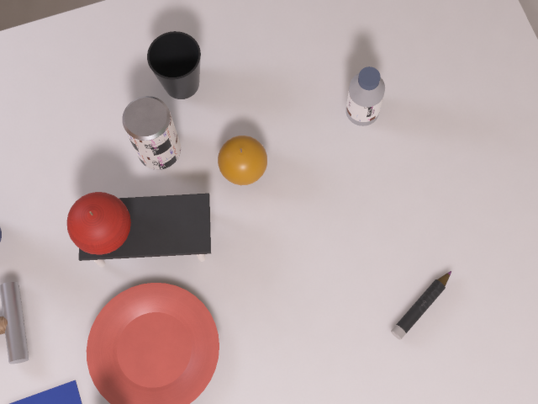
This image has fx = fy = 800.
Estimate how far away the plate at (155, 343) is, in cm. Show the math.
Real size: about 18.1 cm
Edges: (87, 343), (218, 343)
Size in pixels = 218 - 87 = 131 px
Depth = focal length * real size / size in pixels = 800 * 18.1 / 131 = 110.5 cm
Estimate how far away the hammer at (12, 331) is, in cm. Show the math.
Real size: about 11.3 cm
Edges: (6, 283), (16, 363)
Size in pixels = sqrt((16 - 6)^2 + (363 - 283)^2) = 81 px
Depth = focal length * real size / size in pixels = 800 * 11.3 / 81 = 111.6 cm
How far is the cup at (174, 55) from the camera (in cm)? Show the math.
Real size: about 9.9 cm
Edges: (174, 31), (174, 97)
Size in pixels = 97 - 31 = 66 px
Depth = focal length * real size / size in pixels = 800 * 9.9 / 66 = 120.0 cm
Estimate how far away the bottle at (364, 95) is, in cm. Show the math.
Real size: about 5.0 cm
Edges: (348, 91), (382, 100)
Size in pixels = sqrt((382 - 348)^2 + (100 - 91)^2) = 35 px
Depth = focal length * real size / size in pixels = 800 * 5.0 / 35 = 114.3 cm
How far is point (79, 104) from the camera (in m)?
1.236
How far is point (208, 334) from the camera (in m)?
1.108
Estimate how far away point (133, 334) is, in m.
1.120
